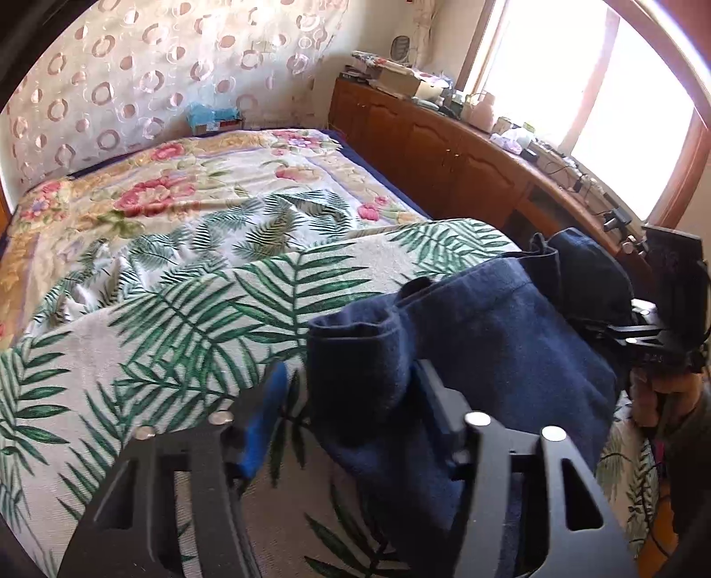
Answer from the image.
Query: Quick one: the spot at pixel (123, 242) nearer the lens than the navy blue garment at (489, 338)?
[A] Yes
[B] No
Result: B
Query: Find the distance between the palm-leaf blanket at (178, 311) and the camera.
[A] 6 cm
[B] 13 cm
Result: B
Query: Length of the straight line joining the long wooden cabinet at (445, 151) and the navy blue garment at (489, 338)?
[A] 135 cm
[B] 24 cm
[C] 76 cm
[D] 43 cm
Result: A
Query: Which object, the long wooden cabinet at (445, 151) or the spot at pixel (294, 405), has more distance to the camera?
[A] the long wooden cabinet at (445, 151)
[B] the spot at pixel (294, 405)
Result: A
